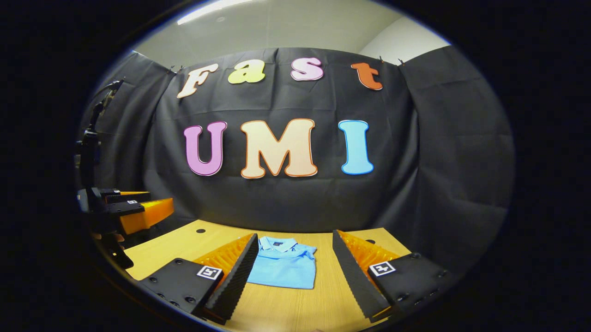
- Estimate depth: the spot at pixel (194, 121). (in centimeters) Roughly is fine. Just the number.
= 62
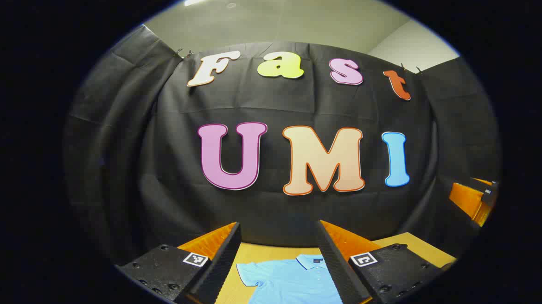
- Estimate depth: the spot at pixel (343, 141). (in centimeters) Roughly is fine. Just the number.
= 54
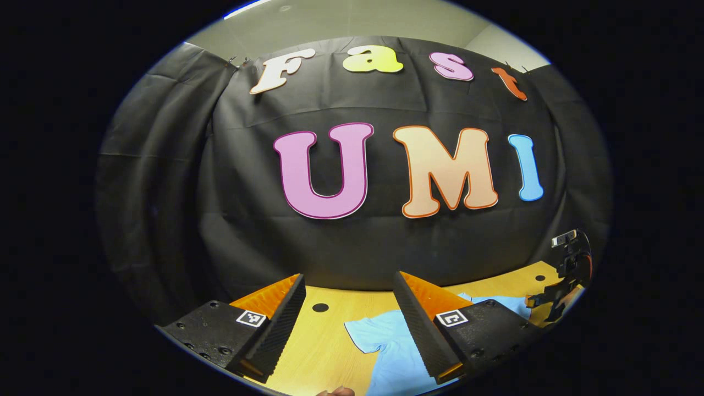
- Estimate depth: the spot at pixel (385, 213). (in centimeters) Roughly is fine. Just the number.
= 49
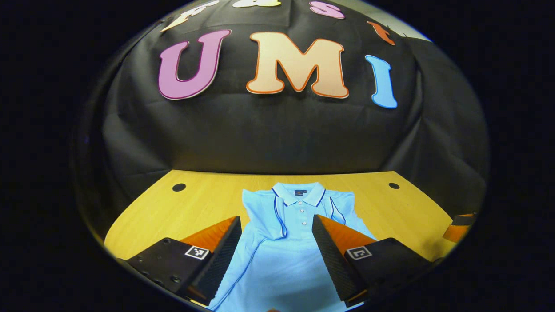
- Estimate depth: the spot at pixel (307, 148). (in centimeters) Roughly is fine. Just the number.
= 48
